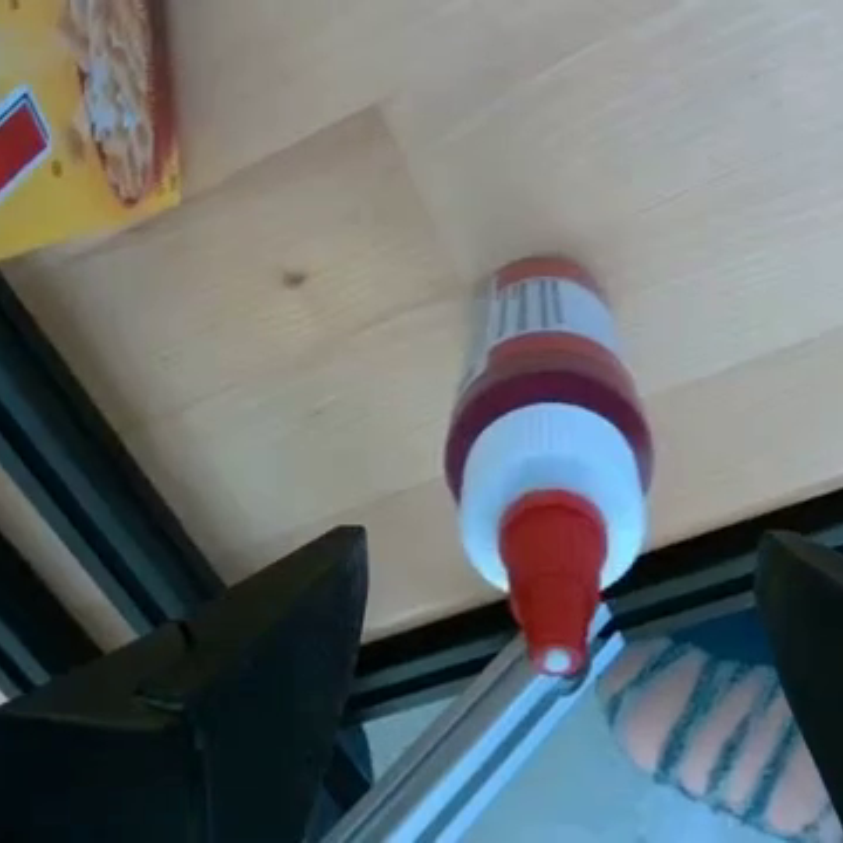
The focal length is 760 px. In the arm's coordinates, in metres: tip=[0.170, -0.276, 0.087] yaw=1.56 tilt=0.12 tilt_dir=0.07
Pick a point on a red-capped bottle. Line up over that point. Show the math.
Red-capped bottle: at (539, 460)
Spot straight below the gripper: (559, 561)
Offset right in the image: about -0.003 m
Offset up in the image: about 0.016 m
Image right, in the arm's axes = (cos(yaw), sin(yaw)) = (cos(1.56), sin(1.56)) = (0.011, 1.000)
Image up, in the arm's axes = (-sin(yaw), cos(yaw)) = (-1.000, 0.011)
Move = offset right * image right + offset up * image up = -0.003 * (0.011, 1.000) + 0.016 * (-1.000, 0.011) = (-0.016, -0.003) m
Goal = tip + move = (0.170, -0.276) + (-0.016, -0.003) = (0.154, -0.279) m
Distance to move = sqrt((-0.016)^2 + (-0.003)^2) = 0.016 m
Lined up already (within 0.02 m)? 0.016 < 0.02, so yes
